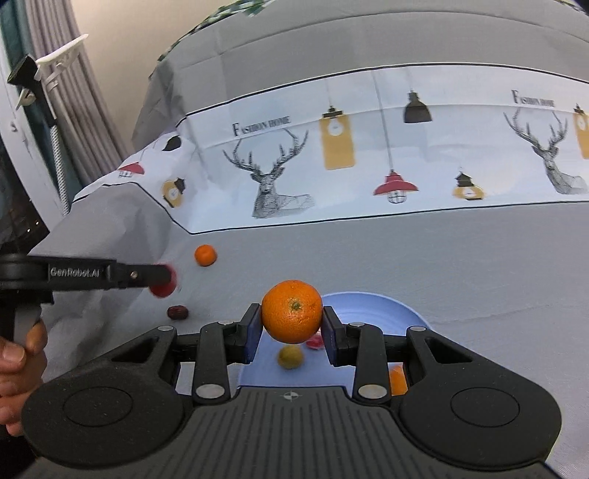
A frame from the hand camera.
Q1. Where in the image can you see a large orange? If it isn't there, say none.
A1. x=292, y=311

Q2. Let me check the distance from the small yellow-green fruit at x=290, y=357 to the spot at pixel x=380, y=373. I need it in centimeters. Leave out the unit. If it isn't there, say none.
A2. 21

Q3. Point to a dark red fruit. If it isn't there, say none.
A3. x=177, y=312

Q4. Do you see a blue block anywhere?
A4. No

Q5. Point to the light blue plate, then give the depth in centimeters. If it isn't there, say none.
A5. x=372, y=306, 29 centimeters

